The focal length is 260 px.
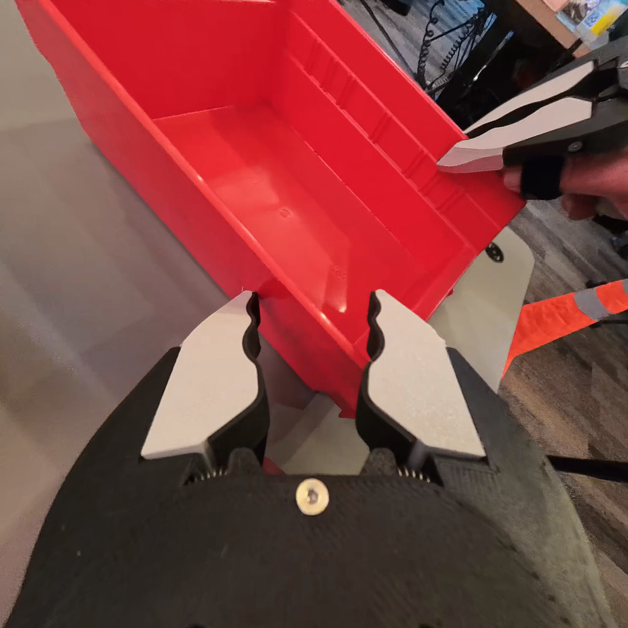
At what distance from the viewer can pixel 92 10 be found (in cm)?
15.3

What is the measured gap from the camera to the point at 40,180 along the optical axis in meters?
0.18

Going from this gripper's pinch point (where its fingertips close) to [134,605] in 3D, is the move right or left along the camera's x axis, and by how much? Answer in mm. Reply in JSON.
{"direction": "left", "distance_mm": 26}

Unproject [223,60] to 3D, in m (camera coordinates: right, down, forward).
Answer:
(-0.078, -0.219, 0.227)

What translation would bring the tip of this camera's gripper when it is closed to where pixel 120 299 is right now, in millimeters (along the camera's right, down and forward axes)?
(-127, 1, 29)

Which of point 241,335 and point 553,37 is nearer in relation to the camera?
point 241,335

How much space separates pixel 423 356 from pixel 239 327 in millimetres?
65

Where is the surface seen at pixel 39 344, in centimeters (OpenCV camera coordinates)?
(-15.5, 1.7, 14.9)

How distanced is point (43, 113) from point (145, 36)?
0.331 ft

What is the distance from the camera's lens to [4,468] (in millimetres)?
127

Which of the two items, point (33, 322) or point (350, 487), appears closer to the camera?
point (350, 487)

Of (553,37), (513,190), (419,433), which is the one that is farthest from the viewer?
(553,37)

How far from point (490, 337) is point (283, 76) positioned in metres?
0.35

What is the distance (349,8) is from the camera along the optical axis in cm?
228.2

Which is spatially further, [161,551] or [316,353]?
[316,353]

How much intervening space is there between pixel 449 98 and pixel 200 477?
165.5 cm

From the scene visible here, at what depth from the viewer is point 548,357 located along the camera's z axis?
4.781ft

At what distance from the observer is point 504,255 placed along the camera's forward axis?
35.8 cm

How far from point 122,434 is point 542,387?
1799mm

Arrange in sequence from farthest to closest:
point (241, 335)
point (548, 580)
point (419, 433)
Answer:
point (241, 335) > point (419, 433) > point (548, 580)

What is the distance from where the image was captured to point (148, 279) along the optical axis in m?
0.18

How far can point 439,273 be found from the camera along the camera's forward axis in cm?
24.0

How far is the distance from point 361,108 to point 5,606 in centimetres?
37.9

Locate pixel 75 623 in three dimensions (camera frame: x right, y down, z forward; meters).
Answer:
(-0.033, 0.043, 0.036)

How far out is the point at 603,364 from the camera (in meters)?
1.64

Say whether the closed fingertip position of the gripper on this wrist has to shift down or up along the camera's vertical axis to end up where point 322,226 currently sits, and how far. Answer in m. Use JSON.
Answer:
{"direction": "up", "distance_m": 0.074}

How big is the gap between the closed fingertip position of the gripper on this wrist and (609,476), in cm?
68.7
